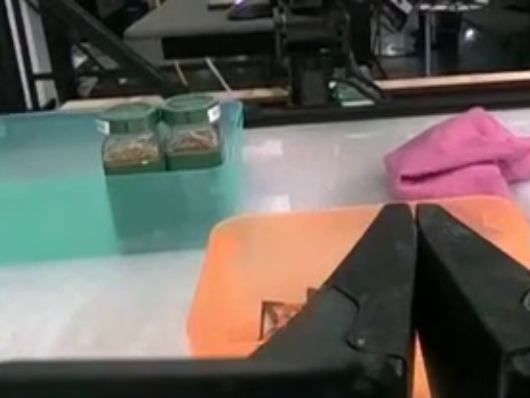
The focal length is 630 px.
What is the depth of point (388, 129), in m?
0.735
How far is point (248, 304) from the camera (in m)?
0.378
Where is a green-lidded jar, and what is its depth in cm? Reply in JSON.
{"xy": [191, 110], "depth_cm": 47.4}
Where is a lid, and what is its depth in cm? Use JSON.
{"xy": [131, 118], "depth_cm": 46.0}
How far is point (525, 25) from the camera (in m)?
2.514
